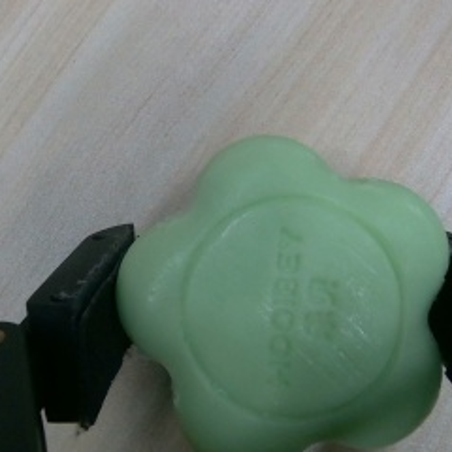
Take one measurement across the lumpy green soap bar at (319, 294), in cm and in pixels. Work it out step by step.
True size ~ 5.0 cm
Opposite edges: (119, 294), (434, 294)
Size in the image = 434 - 119 = 315 px
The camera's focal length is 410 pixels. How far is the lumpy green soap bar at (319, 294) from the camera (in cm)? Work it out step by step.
Depth = focal length * true size / size in the image = 410 * 5.0 / 315 = 6.5 cm
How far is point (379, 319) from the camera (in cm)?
6.2
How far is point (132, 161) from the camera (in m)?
0.110
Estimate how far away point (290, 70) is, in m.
0.111
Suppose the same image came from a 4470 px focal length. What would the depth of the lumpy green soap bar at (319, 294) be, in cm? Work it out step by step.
Depth = focal length * true size / size in the image = 4470 * 5.0 / 315 = 71.0 cm
